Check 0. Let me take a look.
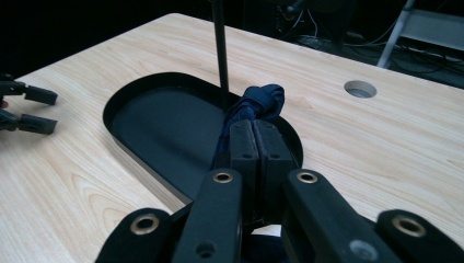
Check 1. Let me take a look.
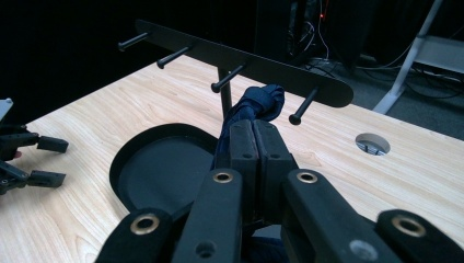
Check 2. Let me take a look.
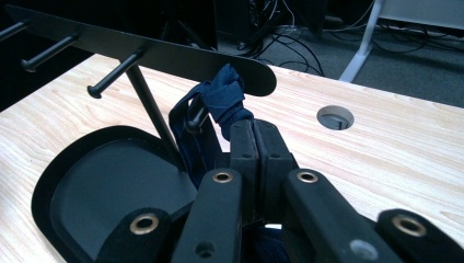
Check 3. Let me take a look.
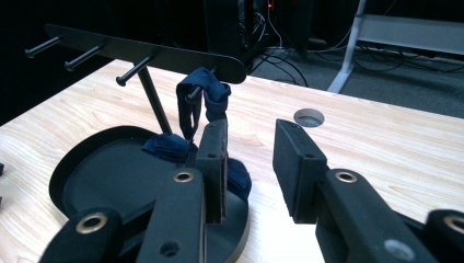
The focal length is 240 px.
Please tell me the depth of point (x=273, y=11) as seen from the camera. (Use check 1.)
1.323 metres
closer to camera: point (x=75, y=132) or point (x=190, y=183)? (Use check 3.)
point (x=190, y=183)
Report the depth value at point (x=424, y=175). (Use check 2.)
0.262 metres
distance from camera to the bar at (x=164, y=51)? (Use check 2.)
0.143 metres
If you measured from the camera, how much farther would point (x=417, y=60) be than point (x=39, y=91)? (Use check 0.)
1.178 metres
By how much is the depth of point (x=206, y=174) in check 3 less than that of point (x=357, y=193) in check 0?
0.182 metres
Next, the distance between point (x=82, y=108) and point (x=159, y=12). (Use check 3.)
1.022 metres
